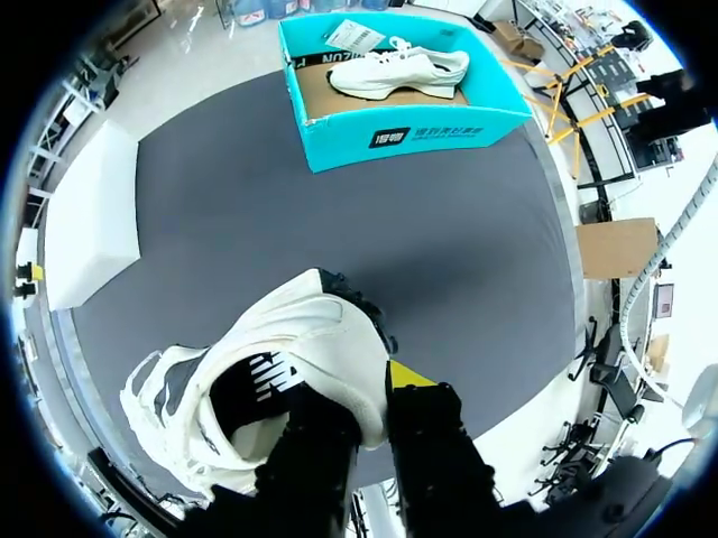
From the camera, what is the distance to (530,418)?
4.985 ft

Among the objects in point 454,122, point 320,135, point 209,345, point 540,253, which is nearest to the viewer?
point 320,135

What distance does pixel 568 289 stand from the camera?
51.6 centimetres

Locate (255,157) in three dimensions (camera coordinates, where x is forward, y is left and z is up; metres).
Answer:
(0.346, 0.218, 0.214)

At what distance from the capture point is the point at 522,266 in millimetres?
468

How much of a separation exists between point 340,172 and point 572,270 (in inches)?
26.86

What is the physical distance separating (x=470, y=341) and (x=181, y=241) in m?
0.597

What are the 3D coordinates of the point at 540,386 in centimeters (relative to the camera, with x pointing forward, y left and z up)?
(50.6, -47.5, -31.9)

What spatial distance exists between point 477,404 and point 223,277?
0.587m

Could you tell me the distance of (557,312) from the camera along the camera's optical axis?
0.505 metres

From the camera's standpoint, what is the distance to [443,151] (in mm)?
419

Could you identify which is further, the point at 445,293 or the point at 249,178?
the point at 445,293

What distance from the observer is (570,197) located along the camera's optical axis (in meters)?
1.515

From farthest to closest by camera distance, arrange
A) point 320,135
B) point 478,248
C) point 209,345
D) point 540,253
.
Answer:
point 540,253 > point 478,248 > point 209,345 > point 320,135

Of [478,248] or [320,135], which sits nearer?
[320,135]

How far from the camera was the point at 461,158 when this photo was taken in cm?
42.8

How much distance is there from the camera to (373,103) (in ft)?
1.247

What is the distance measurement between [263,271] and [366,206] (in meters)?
0.205

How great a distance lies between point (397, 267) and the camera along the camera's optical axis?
15.92 inches

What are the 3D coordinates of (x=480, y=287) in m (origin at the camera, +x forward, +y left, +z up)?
(0.442, -0.211, -0.023)

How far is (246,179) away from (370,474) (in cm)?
67.0

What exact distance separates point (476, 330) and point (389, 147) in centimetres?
38.4

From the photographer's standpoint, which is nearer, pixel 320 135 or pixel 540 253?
pixel 320 135
